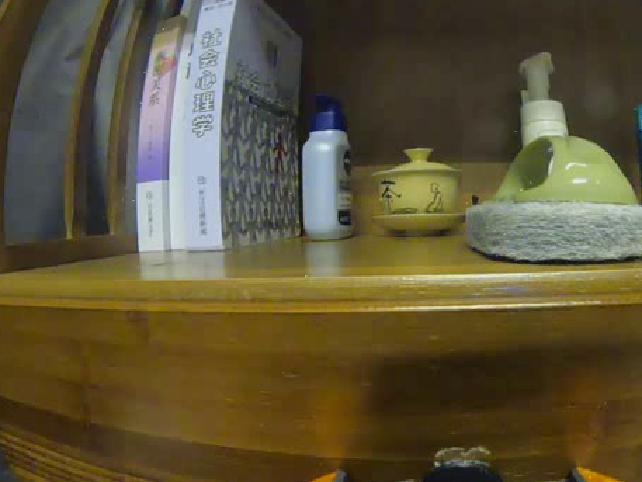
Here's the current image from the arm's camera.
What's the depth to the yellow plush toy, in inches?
Not in frame.
Along the viewing direction, how far away is the spot at 129,398, in inches?
6.3 in.
Estimate the depth separation of the lidded cup at 416,186 relative to the spot at 531,429. Report lengths in inches.
9.5 in.
What distance separates the white bottle from the camera, in inches?
14.9 in.
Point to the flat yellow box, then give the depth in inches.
Can't see any flat yellow box.
Where in the image can you see a green pump dispenser?
544,117
